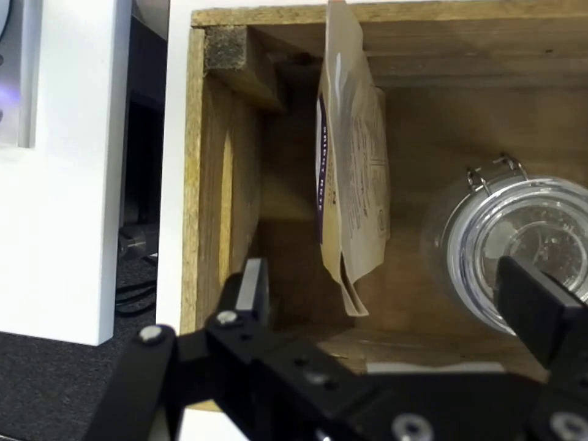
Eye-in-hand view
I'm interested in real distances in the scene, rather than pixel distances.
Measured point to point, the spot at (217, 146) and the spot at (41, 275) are 0.251 m apart.
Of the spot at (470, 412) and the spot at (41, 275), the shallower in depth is the spot at (470, 412).
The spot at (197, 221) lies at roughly 0.229 m from the camera.
